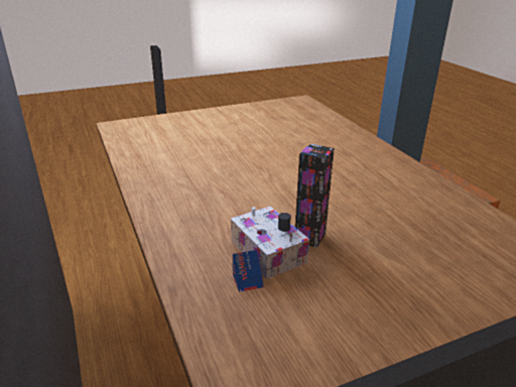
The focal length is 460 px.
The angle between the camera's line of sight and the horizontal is 30 degrees.
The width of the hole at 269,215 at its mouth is 3.2 cm.
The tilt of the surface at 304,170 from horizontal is 90 degrees.
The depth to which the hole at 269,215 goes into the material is 0.5 cm.
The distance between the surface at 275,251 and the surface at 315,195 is 16.0 cm.
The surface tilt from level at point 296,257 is 90 degrees.
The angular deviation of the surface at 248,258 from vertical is 43 degrees.
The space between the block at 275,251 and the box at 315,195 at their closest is 2.1 cm.
